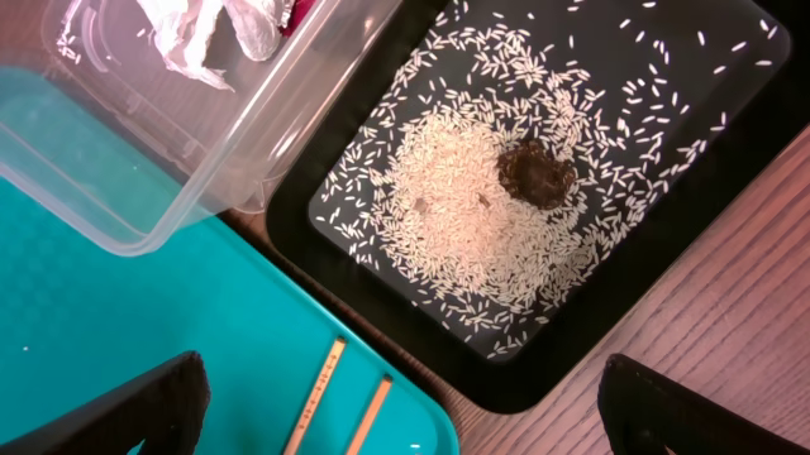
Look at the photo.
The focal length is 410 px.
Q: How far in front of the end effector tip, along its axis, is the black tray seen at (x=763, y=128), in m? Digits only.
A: 0.145
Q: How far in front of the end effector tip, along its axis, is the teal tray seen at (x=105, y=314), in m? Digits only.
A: 0.170
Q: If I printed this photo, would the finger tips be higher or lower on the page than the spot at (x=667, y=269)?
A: lower
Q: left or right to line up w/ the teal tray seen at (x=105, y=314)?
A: left
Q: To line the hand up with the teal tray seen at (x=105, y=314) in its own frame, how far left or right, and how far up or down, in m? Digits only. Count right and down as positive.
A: -0.217, 0.111
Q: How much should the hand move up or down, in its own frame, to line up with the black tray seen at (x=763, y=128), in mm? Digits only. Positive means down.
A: -29
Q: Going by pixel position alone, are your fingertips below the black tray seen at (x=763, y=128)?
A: yes
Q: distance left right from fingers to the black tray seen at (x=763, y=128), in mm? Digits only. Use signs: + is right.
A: 189
